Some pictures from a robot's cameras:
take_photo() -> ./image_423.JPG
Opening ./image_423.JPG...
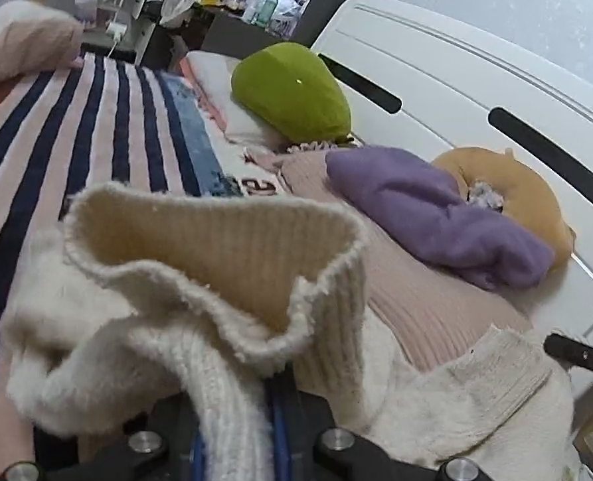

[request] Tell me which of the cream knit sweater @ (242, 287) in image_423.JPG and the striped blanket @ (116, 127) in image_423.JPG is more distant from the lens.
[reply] striped blanket
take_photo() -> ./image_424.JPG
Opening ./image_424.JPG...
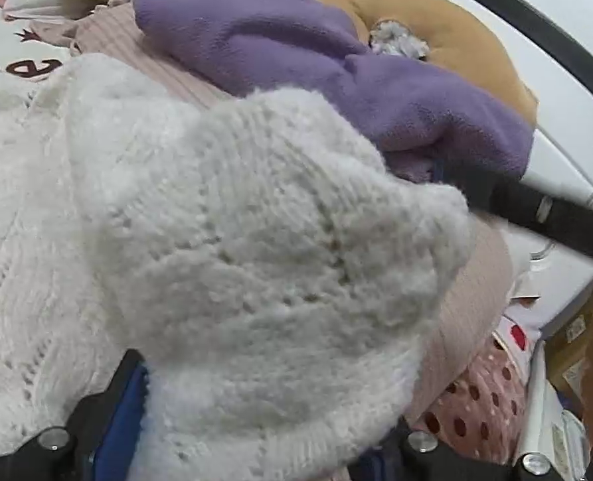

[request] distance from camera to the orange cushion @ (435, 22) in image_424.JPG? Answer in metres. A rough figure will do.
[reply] 0.51
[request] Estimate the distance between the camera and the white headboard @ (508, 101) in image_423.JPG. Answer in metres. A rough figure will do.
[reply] 0.91
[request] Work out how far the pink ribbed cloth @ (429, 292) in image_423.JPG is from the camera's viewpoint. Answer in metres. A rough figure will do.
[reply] 0.62
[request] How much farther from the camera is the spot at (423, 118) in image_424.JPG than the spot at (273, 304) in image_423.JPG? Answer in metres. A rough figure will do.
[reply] 0.27
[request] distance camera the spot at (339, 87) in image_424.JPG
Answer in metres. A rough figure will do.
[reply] 0.41
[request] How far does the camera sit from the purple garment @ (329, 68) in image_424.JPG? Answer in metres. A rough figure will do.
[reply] 0.42
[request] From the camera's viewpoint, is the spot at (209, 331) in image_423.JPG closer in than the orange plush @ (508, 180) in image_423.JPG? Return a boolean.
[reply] true
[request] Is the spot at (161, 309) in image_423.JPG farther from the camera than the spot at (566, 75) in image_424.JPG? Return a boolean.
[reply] false
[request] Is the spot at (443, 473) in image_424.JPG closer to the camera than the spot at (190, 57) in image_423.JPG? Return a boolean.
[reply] true
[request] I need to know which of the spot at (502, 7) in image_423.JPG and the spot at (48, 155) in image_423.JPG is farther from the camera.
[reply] spot at (502, 7) in image_423.JPG
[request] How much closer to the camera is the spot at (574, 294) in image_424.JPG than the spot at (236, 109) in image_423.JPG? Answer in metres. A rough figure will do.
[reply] 0.53
